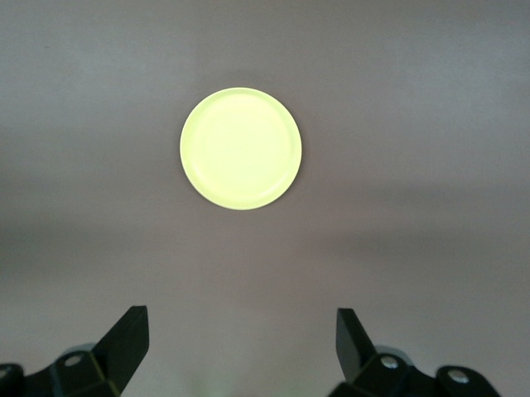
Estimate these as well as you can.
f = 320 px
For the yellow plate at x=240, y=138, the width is 0.183 m.
